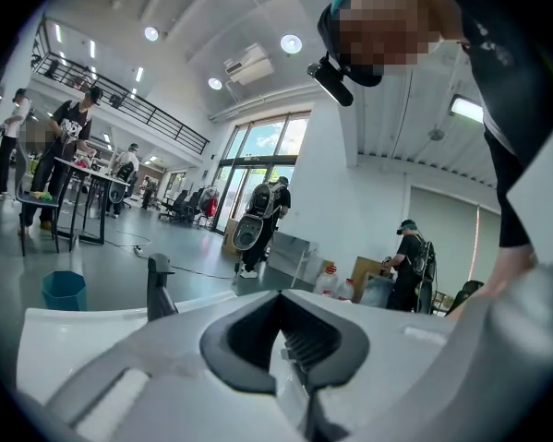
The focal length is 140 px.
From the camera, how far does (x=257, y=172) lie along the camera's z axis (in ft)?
13.553

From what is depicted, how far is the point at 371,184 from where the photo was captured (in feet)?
7.352

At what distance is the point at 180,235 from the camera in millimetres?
2651

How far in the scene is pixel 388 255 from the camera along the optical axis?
6.378 ft

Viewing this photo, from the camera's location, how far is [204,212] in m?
4.157

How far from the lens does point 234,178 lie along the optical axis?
4573 mm

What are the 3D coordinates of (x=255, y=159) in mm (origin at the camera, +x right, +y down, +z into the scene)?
(-674, -1974, 4174)

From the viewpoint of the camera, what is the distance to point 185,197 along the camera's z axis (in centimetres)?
418.2

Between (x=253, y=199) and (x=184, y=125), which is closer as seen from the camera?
(x=253, y=199)

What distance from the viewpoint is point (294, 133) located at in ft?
12.117

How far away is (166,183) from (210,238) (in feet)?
17.832

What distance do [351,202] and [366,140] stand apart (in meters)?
1.132

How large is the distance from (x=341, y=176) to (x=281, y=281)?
2.242m

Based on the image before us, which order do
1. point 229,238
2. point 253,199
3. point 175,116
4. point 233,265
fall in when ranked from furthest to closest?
point 175,116, point 229,238, point 233,265, point 253,199

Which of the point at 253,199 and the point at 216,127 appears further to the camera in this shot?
the point at 216,127

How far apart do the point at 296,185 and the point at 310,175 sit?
1.216 ft

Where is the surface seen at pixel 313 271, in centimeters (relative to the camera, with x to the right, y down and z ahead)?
(64.2, 88.6, 230.8)
